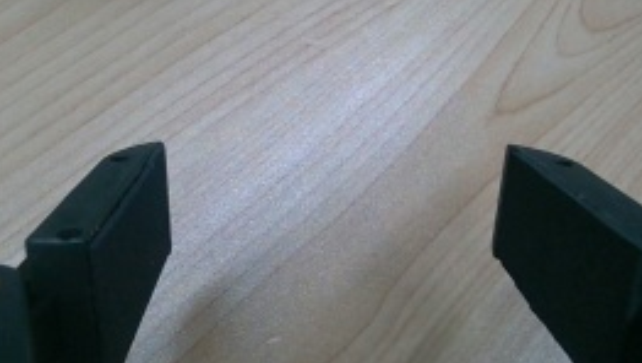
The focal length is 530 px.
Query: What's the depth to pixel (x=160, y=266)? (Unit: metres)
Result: 0.094 m
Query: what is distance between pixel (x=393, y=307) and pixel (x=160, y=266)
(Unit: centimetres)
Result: 5.2 cm
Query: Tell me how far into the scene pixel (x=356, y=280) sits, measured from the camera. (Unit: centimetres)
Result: 12.1 cm
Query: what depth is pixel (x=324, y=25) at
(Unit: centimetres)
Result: 15.8 cm
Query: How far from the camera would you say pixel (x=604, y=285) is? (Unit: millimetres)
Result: 74 mm
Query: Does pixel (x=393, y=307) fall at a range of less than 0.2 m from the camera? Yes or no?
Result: yes
